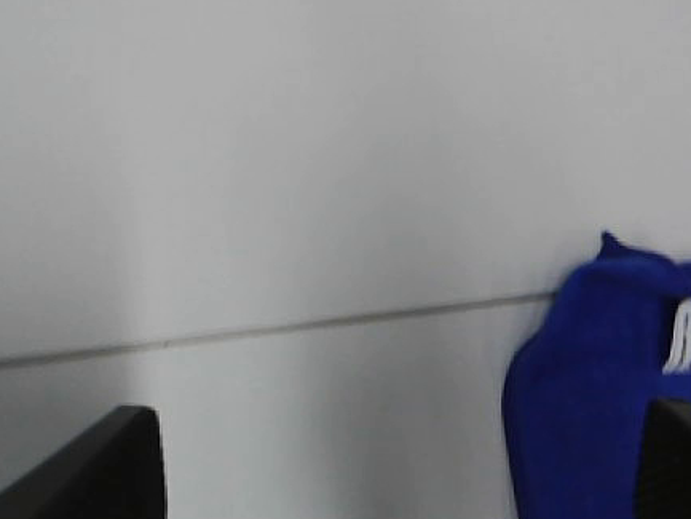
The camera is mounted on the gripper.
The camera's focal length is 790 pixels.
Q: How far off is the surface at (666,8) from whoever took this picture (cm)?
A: It's 38.5 cm away.
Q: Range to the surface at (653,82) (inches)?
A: It's 14.5 in away.
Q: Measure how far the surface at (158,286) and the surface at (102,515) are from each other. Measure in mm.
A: That's roughly 240 mm.
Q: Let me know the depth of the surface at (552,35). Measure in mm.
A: Somewhere near 379 mm.
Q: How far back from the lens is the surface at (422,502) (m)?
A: The camera is 0.303 m from the surface at (422,502).
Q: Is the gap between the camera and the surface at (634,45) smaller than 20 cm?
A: no
